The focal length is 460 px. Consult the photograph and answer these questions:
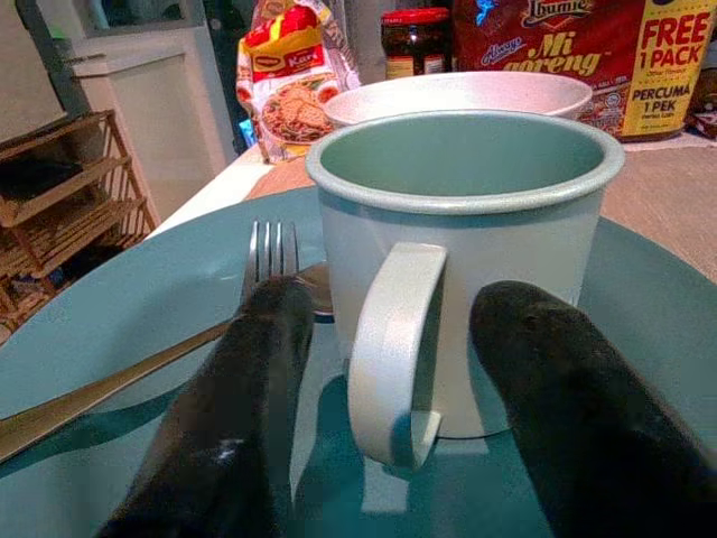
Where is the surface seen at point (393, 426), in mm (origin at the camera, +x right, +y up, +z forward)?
(7, -31, 86)

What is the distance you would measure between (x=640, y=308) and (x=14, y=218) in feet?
4.762

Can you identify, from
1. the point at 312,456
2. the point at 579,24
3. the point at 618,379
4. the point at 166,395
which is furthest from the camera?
the point at 579,24

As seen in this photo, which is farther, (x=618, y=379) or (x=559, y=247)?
(x=559, y=247)

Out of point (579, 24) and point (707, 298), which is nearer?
point (707, 298)

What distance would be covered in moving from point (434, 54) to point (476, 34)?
0.058 m

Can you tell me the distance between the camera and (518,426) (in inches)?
3.17

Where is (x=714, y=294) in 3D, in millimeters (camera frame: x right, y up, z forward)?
(109, -9, 138)

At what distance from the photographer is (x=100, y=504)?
12.3 cm

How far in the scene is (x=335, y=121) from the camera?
0.832 feet

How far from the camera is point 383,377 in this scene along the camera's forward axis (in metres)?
0.085

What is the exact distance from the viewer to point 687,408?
115 mm

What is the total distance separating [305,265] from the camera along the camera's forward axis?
0.218 metres

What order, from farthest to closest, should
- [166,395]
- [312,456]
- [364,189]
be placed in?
[166,395]
[312,456]
[364,189]

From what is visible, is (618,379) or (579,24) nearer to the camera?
(618,379)

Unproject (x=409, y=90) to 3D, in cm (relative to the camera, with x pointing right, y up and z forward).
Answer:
(3.8, 13.1, 34.0)

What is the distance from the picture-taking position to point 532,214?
3.96 inches

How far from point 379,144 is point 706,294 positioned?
0.116 meters

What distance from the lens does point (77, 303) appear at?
17.9 centimetres

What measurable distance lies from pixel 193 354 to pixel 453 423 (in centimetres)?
10.2

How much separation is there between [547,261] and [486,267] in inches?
0.64

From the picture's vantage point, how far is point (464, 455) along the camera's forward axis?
0.415 ft
